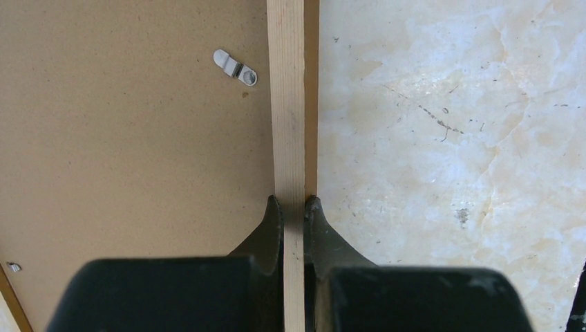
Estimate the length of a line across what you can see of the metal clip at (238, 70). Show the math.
Real size ≈ 3.1 cm
Edges: (213, 54), (256, 82)
Size in pixels = sqrt((256 - 213)^2 + (82 - 54)^2) = 51 px
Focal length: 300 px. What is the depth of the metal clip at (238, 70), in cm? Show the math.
Depth = focal length * real size / size in pixels = 300 * 3.1 / 51 = 18.2 cm
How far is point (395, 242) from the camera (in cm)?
21.8
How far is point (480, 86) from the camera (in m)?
0.17
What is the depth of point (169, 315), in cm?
3.1
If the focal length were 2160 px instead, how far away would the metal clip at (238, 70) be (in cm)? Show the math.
Depth = focal length * real size / size in pixels = 2160 * 3.1 / 51 = 131.3 cm
